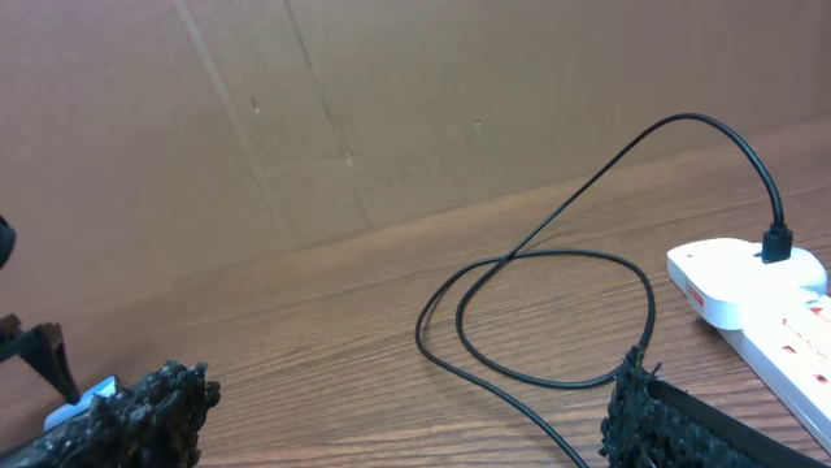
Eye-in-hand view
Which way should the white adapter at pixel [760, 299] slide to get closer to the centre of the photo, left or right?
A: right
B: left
B: left

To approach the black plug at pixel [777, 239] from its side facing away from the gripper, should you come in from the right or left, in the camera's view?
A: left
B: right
B: right

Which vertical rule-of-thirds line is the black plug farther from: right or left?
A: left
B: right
A: left

